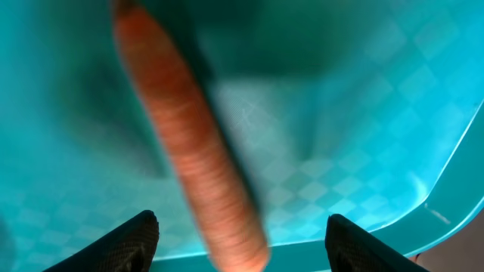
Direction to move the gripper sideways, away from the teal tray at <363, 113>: left.
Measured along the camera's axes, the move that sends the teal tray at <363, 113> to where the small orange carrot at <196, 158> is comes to 7 centimeters left, 2 centimeters down and 0 centimeters back.
